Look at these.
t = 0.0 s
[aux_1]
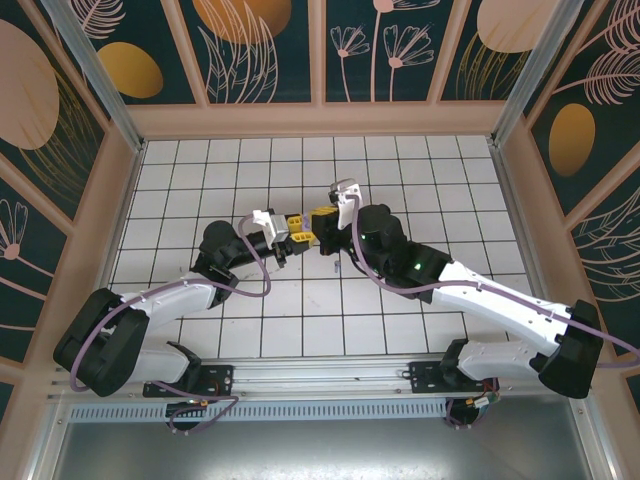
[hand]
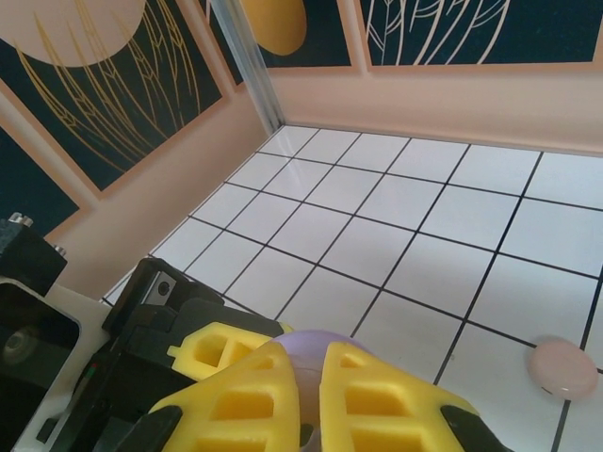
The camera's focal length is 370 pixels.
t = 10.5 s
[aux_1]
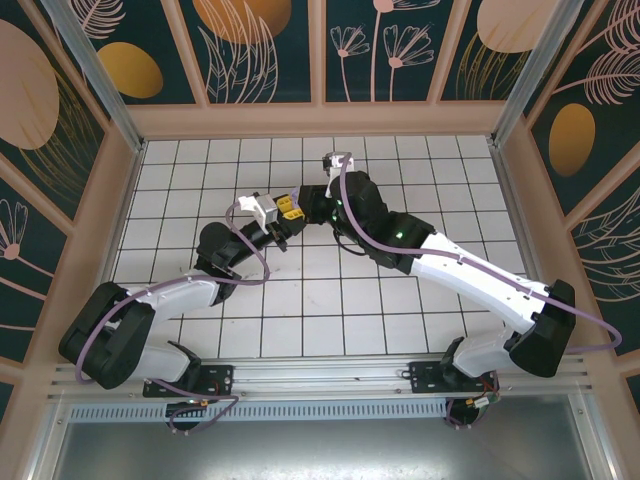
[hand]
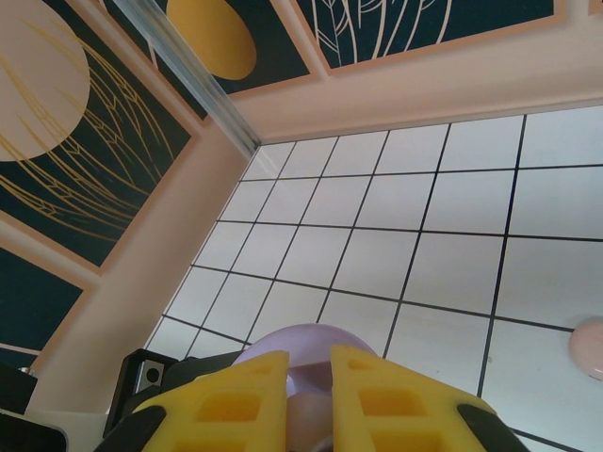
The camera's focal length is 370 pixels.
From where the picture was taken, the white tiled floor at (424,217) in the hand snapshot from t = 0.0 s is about 51.0 cm away.
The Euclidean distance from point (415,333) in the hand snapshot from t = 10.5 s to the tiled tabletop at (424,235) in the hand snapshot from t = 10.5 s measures 13.0 cm.
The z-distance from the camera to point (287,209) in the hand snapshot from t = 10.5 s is 64.1 cm.
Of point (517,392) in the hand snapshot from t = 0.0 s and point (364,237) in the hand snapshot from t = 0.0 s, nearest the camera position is point (517,392) in the hand snapshot from t = 0.0 s.
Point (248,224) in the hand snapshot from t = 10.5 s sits 67.2 cm from the camera.
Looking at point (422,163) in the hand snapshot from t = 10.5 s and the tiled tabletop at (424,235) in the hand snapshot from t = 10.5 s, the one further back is point (422,163) in the hand snapshot from t = 10.5 s.
